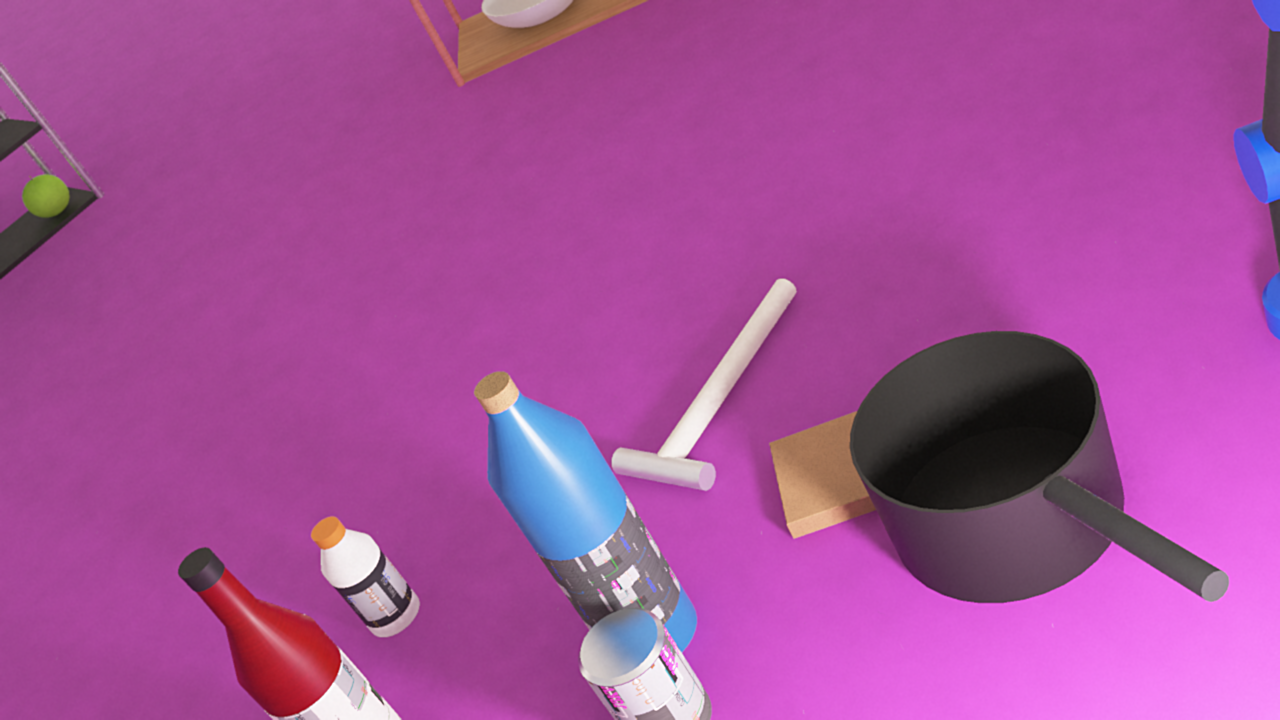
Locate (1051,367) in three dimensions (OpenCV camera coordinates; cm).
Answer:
(34.2, 0.6, 115.1)

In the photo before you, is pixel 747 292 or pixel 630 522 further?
pixel 747 292

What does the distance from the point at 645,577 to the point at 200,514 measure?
0.744 metres

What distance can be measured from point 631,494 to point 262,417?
0.622m

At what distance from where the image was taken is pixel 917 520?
3.491 ft

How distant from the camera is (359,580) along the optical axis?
51.95 inches

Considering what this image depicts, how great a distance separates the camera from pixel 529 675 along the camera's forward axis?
125.2 cm

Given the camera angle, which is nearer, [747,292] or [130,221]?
[747,292]

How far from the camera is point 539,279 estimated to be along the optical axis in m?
1.748

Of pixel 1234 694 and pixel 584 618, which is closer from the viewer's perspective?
pixel 1234 694

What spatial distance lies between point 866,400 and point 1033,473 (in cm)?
15.9

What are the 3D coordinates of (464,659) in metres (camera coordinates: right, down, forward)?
(-0.165, 0.281, 1.301)

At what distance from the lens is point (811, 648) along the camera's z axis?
45.08 inches

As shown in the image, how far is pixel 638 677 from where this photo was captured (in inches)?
41.61

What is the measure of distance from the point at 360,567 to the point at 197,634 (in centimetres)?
29.6

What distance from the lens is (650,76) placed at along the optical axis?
2.041 metres

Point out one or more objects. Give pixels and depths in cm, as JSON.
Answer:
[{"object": "hammer", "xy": [706, 405], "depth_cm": 139.6}]

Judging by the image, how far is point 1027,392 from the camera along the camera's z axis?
119.4cm
